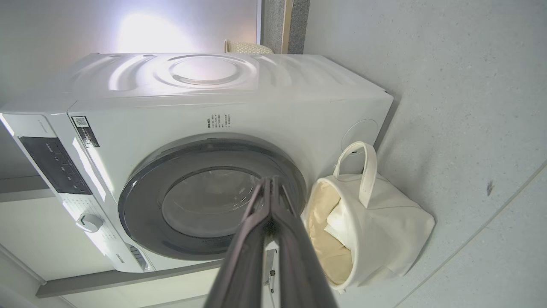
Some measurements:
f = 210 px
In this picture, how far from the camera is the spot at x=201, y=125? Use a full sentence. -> The spot at x=201, y=125 is at a depth of 44.3 cm.
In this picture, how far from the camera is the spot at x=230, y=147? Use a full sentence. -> The spot at x=230, y=147 is at a depth of 44.5 cm.
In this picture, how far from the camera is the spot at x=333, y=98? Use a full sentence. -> The spot at x=333, y=98 is at a depth of 47.3 cm.
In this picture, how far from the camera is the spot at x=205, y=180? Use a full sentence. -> The spot at x=205, y=180 is at a depth of 54.4 cm.
